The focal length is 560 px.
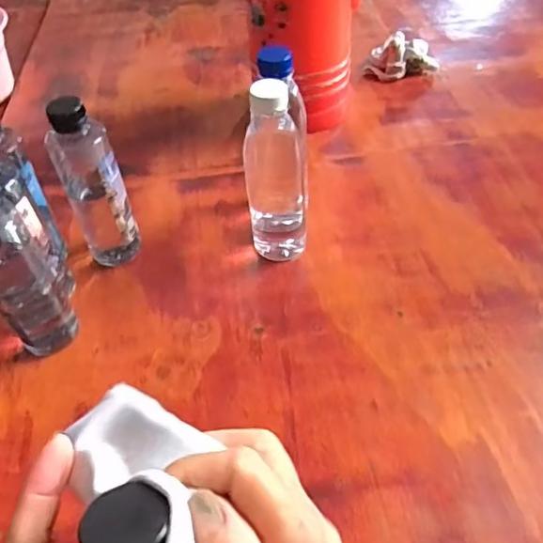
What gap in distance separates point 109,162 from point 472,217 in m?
0.379

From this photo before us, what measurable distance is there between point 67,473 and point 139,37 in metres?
0.876

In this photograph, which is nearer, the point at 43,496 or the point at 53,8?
the point at 43,496

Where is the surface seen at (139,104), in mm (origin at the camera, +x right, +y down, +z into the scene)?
(-188, -238, 805)

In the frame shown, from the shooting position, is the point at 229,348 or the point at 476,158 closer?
the point at 229,348

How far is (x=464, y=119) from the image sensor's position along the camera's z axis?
0.731m

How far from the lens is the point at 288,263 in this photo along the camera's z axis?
58.0 centimetres

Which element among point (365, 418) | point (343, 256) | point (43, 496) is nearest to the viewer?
point (43, 496)

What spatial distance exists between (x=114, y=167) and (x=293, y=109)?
182 mm

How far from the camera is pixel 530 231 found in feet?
1.933

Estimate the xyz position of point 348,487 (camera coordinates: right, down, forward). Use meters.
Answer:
(0.058, 0.162, 0.424)

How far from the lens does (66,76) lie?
886mm

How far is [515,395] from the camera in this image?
0.465 meters

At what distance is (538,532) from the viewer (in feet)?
1.289

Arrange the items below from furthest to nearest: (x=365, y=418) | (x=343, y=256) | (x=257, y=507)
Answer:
1. (x=343, y=256)
2. (x=365, y=418)
3. (x=257, y=507)

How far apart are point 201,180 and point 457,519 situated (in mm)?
459

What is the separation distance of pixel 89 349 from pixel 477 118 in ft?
1.800

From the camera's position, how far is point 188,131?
75.3cm

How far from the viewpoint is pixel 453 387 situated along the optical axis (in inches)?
18.55

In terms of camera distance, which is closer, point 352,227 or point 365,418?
point 365,418

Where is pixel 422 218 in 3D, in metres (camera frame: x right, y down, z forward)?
(0.164, -0.058, 0.614)

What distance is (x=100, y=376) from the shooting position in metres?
0.505

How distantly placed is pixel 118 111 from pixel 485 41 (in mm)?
570
